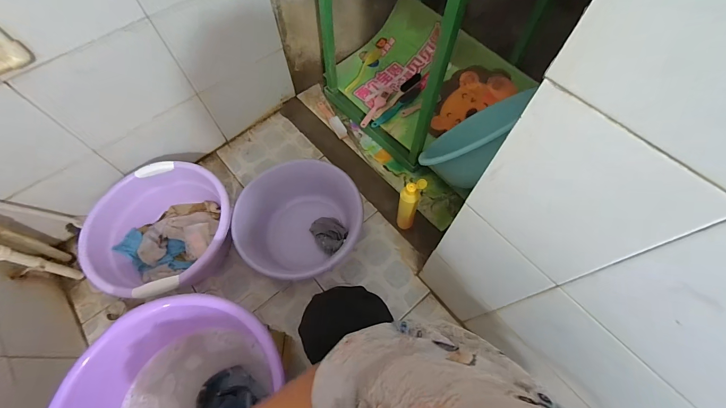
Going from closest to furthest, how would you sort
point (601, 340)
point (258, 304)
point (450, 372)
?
1. point (450, 372)
2. point (601, 340)
3. point (258, 304)

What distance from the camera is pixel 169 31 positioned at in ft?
2.645

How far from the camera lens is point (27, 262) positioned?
80.8 centimetres

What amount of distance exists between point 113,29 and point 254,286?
739mm

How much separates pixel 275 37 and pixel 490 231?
91.9 centimetres

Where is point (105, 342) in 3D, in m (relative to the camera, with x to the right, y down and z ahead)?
(-0.433, 0.234, 0.525)

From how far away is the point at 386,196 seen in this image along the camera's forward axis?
1.082 metres

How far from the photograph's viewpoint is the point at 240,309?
21.56 inches

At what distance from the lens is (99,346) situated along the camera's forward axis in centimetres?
52.0

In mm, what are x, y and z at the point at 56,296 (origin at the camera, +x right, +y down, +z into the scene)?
(-863, 259, 878)

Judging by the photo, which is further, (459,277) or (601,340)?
(459,277)

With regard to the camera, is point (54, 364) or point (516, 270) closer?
point (516, 270)

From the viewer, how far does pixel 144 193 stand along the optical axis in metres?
0.954

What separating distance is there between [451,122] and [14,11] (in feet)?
3.622

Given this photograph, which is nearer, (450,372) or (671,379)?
(450,372)

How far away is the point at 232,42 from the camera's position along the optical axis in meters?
0.937

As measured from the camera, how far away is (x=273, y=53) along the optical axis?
1.047 metres

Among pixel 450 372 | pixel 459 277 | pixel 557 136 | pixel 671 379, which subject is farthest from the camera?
pixel 459 277

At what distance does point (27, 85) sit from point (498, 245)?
103.6 cm

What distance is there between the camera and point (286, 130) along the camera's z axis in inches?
45.91

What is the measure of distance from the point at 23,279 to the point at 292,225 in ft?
2.338

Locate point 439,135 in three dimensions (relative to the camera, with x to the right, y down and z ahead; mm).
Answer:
(260, -233, 1055)

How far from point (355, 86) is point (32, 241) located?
1085mm
